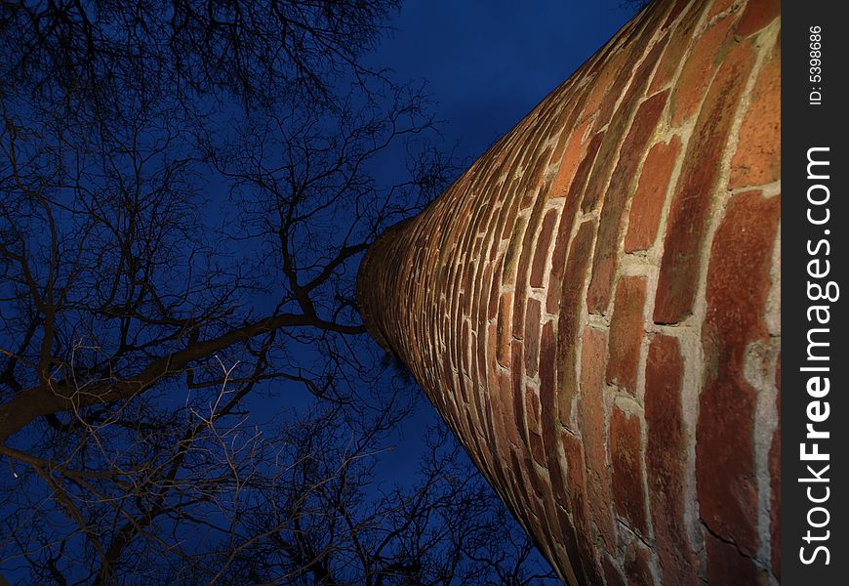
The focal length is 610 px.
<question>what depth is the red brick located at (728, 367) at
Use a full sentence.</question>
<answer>The distance between the lens and the red brick located at (728, 367) is 16.4in.</answer>
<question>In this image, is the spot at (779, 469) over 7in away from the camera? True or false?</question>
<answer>true</answer>
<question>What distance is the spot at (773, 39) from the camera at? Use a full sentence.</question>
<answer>Judging by eye, the spot at (773, 39) is 17.3in from the camera.</answer>
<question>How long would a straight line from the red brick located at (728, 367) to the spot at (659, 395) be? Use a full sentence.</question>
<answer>distance from the red brick located at (728, 367) to the spot at (659, 395) is roughly 3.0in</answer>
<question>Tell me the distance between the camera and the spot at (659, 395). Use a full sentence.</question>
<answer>Judging by eye, the spot at (659, 395) is 19.0in from the camera.</answer>
